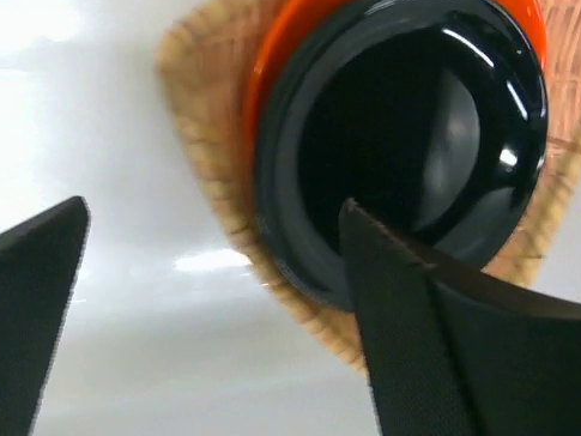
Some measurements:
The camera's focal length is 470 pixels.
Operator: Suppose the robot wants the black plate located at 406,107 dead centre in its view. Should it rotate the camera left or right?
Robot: Right.
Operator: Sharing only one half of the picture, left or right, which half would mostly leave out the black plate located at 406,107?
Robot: Left.
